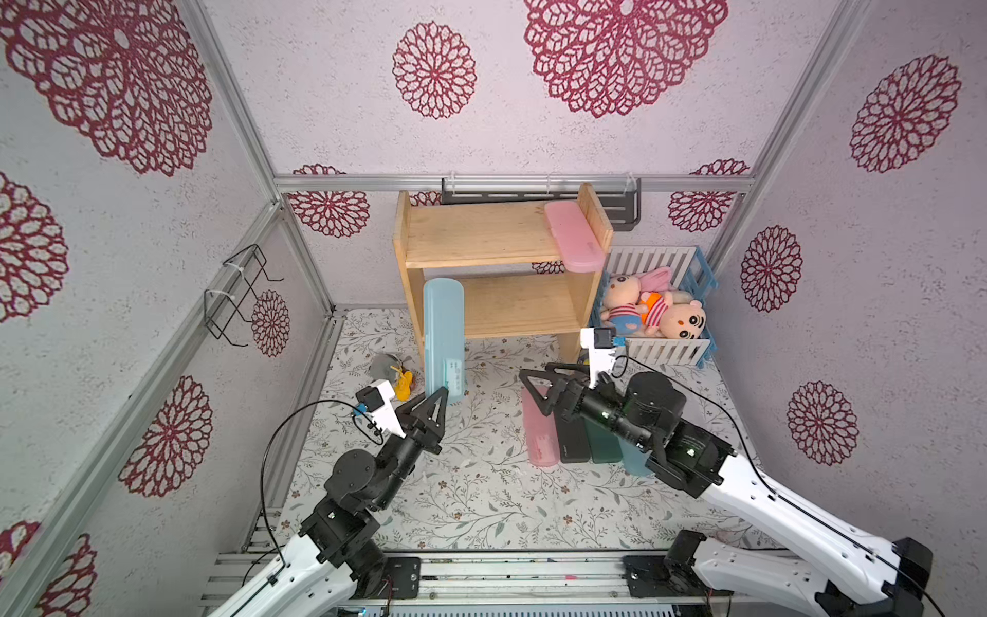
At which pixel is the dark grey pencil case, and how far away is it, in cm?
(573, 431), 94.3 cm
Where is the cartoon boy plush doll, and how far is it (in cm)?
(660, 315), 105.4 cm
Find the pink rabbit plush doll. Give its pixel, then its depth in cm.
(623, 293), 107.0 cm
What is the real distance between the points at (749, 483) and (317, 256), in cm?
114.6
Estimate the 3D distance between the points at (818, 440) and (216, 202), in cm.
133.3
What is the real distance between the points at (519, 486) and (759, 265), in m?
0.82
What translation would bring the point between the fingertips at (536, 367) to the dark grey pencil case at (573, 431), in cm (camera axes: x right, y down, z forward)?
12.6, 17.6, 30.3
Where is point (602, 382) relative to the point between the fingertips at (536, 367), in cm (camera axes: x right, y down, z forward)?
9.6, 1.9, -4.9
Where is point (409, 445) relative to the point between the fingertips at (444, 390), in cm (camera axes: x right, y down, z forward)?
-4.6, 7.6, -6.7
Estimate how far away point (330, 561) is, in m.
0.52
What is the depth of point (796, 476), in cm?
85.7
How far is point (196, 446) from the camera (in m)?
0.73
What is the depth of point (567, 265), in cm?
70.5
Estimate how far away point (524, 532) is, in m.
0.81
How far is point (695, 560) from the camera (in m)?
0.63
